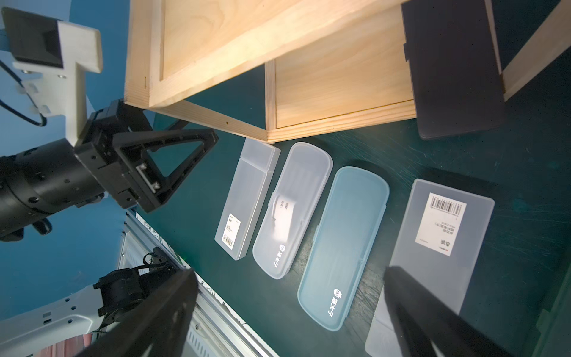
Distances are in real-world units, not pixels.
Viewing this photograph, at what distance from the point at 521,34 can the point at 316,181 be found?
0.276 metres

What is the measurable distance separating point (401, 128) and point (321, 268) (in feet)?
0.704

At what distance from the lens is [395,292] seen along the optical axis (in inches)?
3.37

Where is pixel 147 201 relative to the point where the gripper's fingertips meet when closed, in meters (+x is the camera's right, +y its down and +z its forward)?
(-0.125, -0.023, 0.086)

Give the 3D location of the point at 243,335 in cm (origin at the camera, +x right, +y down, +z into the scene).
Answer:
(-8.1, 29.8, 38.5)

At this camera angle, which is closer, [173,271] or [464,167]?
[464,167]

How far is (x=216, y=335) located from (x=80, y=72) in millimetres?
478

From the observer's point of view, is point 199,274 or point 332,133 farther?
point 199,274

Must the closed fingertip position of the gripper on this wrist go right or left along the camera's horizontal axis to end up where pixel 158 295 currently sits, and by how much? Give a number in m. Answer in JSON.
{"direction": "left", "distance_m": 0.048}

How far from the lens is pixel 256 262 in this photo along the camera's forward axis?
1.254ft

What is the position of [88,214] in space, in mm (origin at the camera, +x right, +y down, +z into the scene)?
(-585, 128, 594)

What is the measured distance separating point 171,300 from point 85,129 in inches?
7.04

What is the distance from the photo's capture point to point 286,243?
13.10 inches

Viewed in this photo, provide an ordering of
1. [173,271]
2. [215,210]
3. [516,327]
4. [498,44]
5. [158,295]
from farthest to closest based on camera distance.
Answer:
1. [173,271]
2. [215,210]
3. [498,44]
4. [516,327]
5. [158,295]

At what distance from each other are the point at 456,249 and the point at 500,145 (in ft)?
0.383

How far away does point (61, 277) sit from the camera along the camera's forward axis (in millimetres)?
589

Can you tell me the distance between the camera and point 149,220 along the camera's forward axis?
59.7cm

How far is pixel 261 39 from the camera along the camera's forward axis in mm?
122

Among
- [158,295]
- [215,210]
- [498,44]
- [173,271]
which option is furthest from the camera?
[173,271]

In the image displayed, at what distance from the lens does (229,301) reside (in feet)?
1.344

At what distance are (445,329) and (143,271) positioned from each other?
0.664 meters

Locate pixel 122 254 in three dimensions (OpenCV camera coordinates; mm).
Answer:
(-546, 268, 670)

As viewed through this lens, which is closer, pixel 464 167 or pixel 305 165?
pixel 464 167

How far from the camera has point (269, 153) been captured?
36.3cm

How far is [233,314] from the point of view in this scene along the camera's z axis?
0.401 meters

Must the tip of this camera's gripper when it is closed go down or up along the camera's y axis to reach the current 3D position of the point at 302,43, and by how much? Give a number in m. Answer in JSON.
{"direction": "up", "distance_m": 0.116}

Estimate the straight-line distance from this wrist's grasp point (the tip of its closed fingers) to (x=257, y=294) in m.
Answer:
0.330
